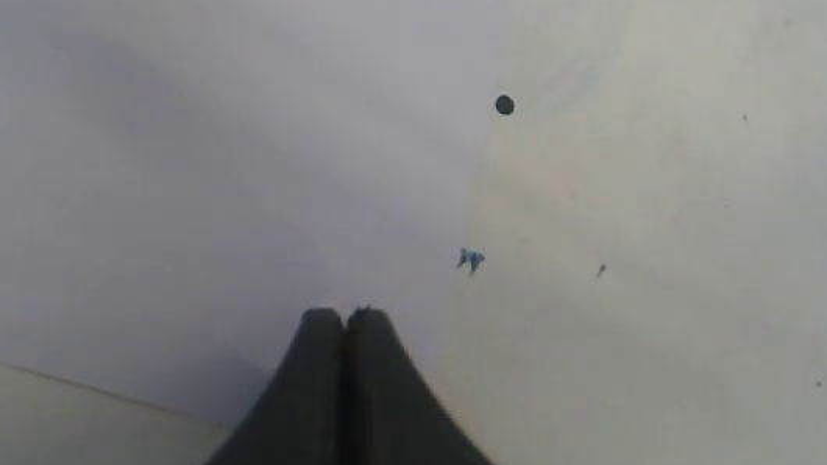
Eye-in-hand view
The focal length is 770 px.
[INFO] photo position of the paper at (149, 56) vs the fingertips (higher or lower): higher
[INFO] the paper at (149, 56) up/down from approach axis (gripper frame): 4.3 centimeters up
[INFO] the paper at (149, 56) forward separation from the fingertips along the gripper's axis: 2.6 centimeters
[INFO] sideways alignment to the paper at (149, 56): 3.3 centimeters left
